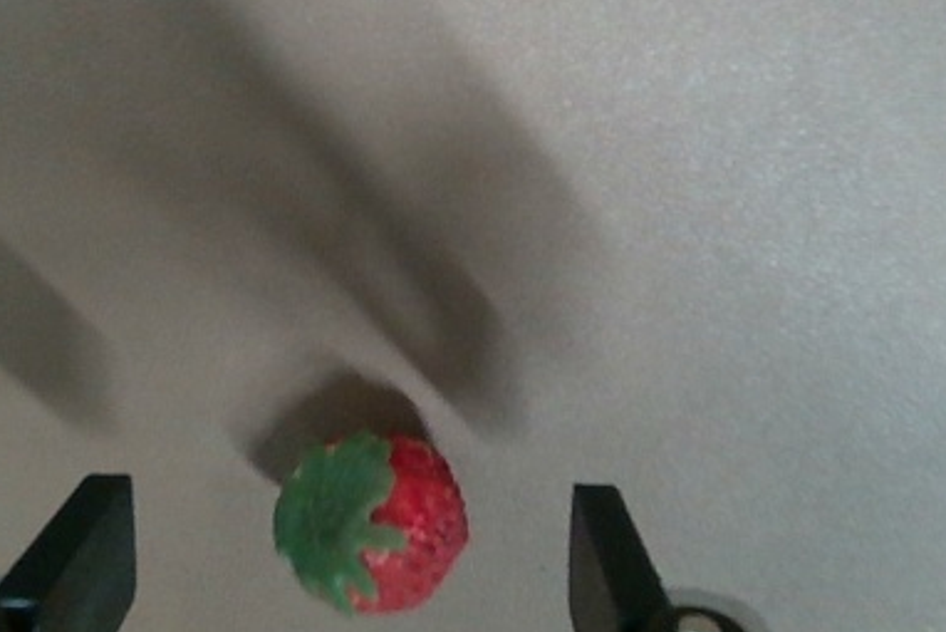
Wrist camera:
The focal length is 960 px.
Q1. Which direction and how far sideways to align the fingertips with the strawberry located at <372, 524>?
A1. Right by 0.4 centimetres.

